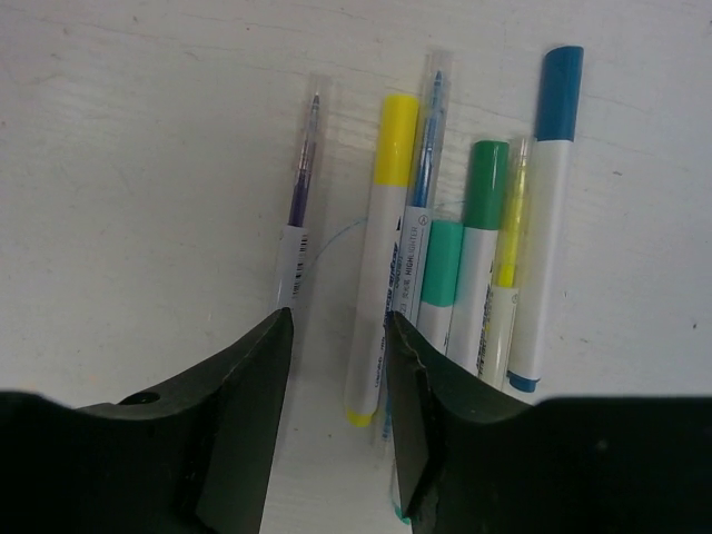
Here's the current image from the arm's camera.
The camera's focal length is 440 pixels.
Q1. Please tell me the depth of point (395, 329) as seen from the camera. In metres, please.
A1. 0.125

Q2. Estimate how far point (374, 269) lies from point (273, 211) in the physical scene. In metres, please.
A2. 0.043

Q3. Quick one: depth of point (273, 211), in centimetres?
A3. 16.2

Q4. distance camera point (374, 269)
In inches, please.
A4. 6.4

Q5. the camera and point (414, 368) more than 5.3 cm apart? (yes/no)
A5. yes

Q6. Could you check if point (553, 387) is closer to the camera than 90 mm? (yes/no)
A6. no

